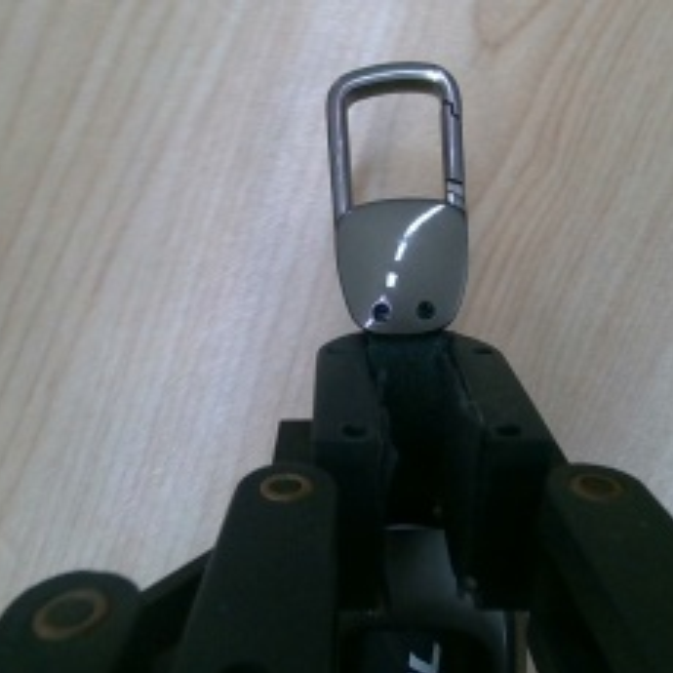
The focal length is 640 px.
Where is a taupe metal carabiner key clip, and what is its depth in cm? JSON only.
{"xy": [402, 238], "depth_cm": 9.0}
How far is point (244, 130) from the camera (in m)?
0.126
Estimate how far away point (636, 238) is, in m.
0.124
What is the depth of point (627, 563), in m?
0.060
